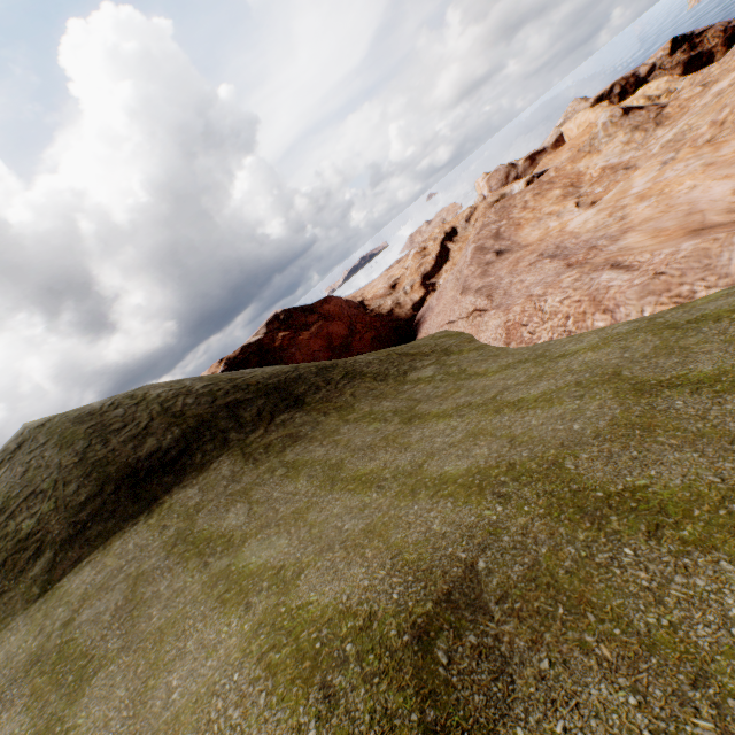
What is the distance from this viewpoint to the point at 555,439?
6.08 metres

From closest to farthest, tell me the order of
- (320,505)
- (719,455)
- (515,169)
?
(719,455) < (320,505) < (515,169)

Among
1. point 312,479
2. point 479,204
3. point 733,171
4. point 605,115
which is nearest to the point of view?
point 312,479

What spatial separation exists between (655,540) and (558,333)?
994cm

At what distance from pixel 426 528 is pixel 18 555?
1323 cm

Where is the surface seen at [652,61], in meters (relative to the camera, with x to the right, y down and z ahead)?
(46.40, -49.76, 59.75)

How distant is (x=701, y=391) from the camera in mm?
5672

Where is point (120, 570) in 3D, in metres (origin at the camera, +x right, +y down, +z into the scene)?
(-6.33, 5.19, 9.41)

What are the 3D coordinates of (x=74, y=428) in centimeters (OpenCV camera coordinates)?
(-1217, 255, 1524)

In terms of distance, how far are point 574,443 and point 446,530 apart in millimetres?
2490

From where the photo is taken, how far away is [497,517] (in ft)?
16.0

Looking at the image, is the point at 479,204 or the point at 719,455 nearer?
the point at 719,455

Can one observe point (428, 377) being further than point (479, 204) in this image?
No

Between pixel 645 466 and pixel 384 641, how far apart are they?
382 centimetres

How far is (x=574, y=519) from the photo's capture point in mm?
4363

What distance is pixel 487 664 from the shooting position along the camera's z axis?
10.5ft

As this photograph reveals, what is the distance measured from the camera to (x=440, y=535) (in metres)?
4.96

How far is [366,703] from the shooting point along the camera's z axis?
3143mm

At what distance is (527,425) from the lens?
7.14m

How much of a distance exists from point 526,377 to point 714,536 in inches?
268

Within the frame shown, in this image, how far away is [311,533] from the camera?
23.4ft

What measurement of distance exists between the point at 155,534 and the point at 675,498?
38.2 feet

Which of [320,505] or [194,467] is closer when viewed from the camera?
[320,505]
